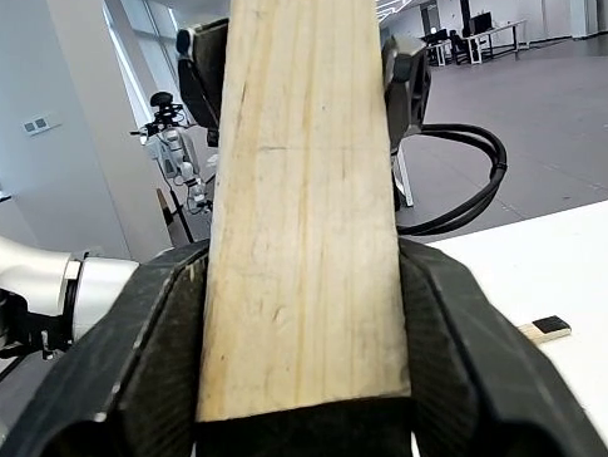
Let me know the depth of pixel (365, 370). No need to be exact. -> 0.07 m, roughly.
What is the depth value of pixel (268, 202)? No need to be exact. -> Around 0.08 m.
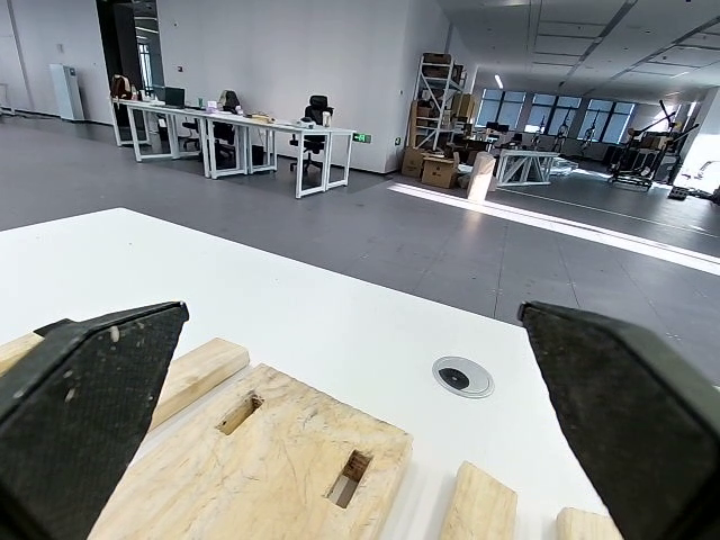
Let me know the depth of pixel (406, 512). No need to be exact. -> 0.21 m, roughly.
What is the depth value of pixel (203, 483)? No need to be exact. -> Around 0.19 m.
